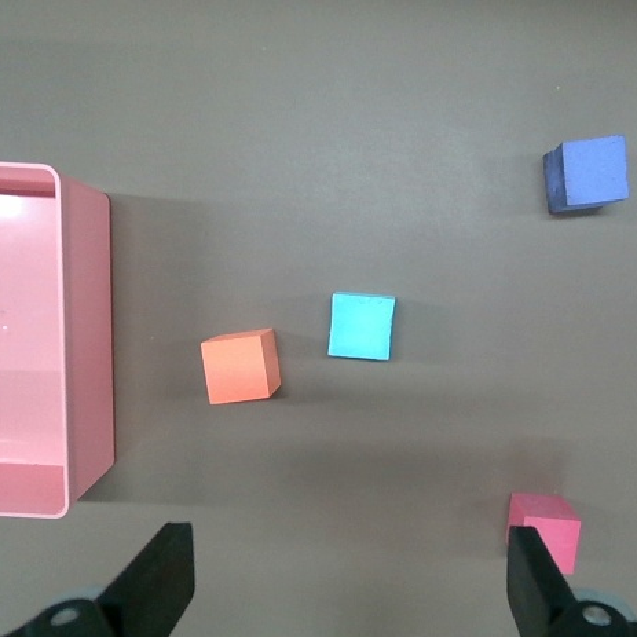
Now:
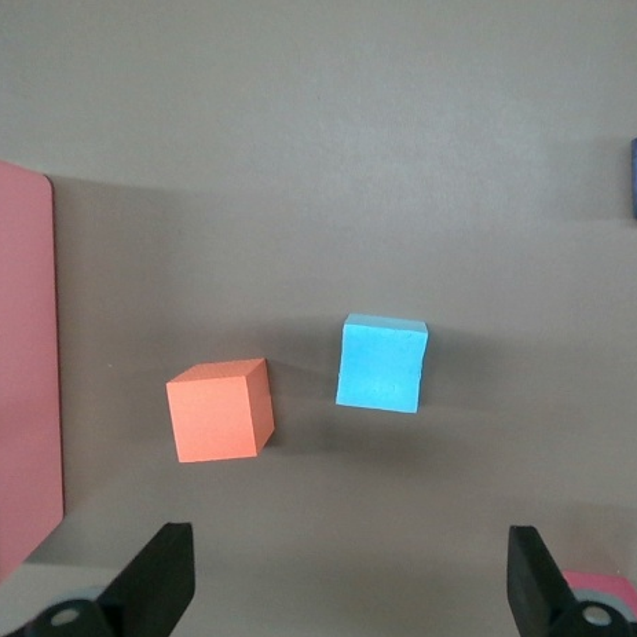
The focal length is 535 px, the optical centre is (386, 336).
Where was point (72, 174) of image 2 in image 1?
[125, 191]
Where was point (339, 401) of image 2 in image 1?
[330, 353]
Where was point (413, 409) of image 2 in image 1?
[386, 357]
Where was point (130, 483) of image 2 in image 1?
[167, 432]
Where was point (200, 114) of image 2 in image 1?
[221, 145]
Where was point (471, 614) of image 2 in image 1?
[441, 531]
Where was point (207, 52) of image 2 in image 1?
[226, 100]
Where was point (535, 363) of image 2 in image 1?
[481, 326]
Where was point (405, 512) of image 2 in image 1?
[385, 448]
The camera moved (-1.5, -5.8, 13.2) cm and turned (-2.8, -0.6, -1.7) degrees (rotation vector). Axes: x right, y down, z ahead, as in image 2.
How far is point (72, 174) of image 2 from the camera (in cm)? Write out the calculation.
Same point in image 1: (125, 191)
Lens distortion: small
Without the rotation = (125, 191) rotated by (2.8, 0.6, 1.7) degrees = (133, 156)
Disparity in x = 133 − 72 = 61 px
Pixels from centre = 133 − 386 = -253 px
Depth = (focal length × move right − pixels from centre × move ahead) / disparity = (535 × (-1.5) − (-253) × 13.2) / 61 = (-802.5 − (-3339.6)) / 61 = 2537.1 / 61 = 41.6 cm
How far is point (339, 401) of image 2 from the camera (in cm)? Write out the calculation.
Same point in image 1: (330, 353)
Lens distortion: small
Without the rotation = (330, 353) rotated by (2.8, 0.6, 1.7) degrees = (336, 325)
Disparity in y = 325 − 401 = -76 px
Pixels from centre = 325 − 336 = -11 px
Depth = (focal length × move down − pixels from centre × move ahead) / disparity = (535 × (-5.8) − (-11) × 13.2) / (-76) = (-3103 − (-145.2)) / (-76) = -2957.8 / (-76) = 38.9 cm
